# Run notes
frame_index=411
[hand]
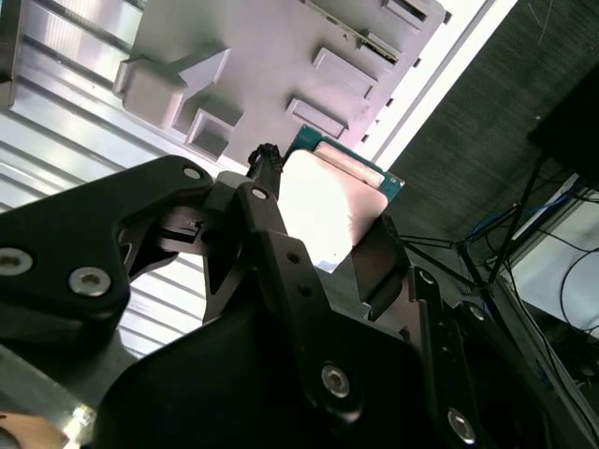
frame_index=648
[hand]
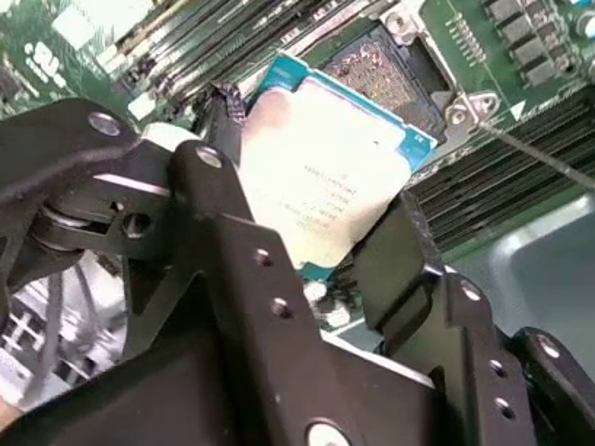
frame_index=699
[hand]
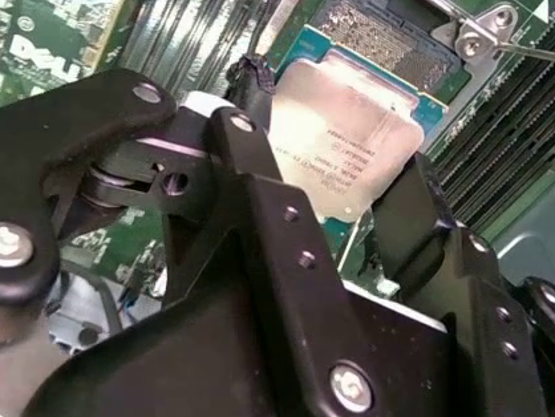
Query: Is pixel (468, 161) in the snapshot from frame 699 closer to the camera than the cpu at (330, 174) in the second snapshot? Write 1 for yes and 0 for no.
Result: 0
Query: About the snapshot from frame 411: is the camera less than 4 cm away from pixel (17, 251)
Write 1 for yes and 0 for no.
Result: 0
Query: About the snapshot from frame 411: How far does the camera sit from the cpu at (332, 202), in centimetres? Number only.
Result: 14.7
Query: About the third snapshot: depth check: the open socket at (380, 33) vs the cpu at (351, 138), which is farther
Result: open socket
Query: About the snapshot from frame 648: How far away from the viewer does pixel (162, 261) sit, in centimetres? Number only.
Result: 11.2
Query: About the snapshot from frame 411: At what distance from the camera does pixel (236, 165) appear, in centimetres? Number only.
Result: 38.0
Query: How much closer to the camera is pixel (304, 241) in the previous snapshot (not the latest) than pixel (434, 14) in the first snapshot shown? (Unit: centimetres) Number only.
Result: 11.9
